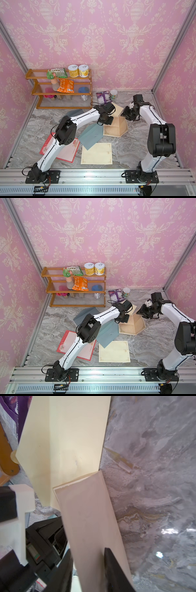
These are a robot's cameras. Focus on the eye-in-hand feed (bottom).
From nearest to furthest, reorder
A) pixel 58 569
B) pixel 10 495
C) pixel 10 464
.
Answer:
1. pixel 58 569
2. pixel 10 495
3. pixel 10 464

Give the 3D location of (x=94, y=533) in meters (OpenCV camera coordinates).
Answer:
(-0.004, 0.033, 0.101)

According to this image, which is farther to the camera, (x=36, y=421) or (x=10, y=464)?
(x=10, y=464)

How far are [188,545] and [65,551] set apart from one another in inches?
7.72

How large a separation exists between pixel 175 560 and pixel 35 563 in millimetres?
186

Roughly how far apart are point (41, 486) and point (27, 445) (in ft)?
0.286

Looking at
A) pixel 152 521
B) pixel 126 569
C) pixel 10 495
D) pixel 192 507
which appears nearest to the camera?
pixel 10 495

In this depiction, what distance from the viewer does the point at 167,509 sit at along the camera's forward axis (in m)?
0.150

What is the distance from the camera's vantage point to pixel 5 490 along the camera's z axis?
0.109 m

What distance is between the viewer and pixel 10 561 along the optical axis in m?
0.140

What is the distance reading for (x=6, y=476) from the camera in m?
0.260

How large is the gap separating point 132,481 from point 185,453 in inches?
2.39

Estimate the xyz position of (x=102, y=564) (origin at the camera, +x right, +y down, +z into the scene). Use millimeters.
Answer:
(4, 59, 102)

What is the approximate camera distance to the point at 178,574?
169mm

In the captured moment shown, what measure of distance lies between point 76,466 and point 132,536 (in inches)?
5.63

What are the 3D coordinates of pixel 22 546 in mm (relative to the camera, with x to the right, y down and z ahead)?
(-96, 62, 132)

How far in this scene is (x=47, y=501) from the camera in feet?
0.865

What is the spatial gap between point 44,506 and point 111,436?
0.229 metres

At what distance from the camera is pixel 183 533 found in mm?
149

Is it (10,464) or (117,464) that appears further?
(10,464)

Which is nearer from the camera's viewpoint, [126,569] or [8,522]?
[8,522]

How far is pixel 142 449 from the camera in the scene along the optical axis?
141 millimetres

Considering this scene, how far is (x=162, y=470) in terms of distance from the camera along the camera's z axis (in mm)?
138
